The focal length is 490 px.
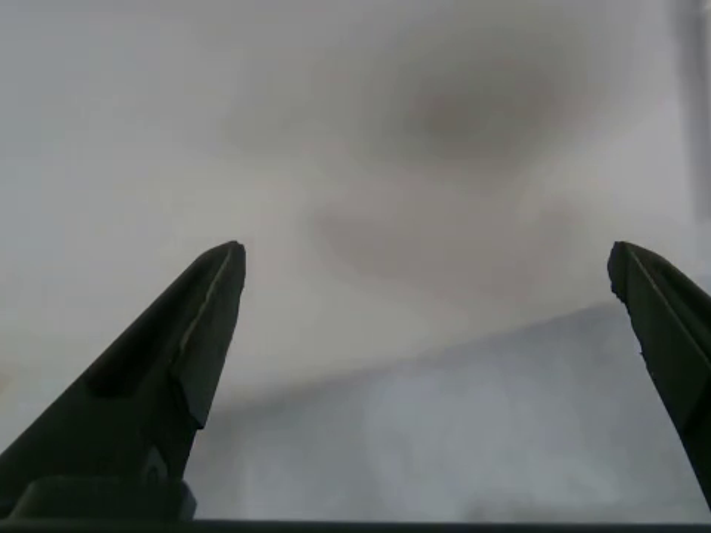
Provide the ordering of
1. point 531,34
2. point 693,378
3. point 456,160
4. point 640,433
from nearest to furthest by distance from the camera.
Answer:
point 693,378
point 531,34
point 456,160
point 640,433

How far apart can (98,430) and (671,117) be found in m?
0.206

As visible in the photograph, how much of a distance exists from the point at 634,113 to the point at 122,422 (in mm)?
186

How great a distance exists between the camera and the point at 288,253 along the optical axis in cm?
22.7

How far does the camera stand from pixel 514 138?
17.2 centimetres

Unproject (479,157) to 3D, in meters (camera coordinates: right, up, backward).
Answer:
(0.047, 0.041, -0.180)

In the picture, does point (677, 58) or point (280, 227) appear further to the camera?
point (280, 227)

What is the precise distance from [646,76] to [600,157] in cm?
4.7

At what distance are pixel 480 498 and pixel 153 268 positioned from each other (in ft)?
1.958

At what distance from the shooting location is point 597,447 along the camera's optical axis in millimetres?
575

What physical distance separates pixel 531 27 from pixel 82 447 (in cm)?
13.4

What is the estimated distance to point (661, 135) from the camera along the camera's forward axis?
18.8 cm

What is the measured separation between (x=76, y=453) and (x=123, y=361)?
0.69 inches

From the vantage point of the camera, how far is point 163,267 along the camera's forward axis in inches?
8.43

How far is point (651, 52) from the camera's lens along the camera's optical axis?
0.142 m

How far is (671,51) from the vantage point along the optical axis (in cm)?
14.3

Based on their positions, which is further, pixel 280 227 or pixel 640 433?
pixel 640 433

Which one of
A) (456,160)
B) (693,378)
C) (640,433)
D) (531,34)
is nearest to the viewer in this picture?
(693,378)

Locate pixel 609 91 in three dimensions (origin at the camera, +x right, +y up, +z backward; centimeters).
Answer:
(8.5, 5.9, -15.6)

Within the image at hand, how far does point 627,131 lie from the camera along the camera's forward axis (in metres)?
0.180

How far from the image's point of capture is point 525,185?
20.6cm

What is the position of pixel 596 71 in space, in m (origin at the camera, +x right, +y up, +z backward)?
(0.075, 0.061, -0.145)

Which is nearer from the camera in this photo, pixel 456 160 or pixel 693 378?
pixel 693 378
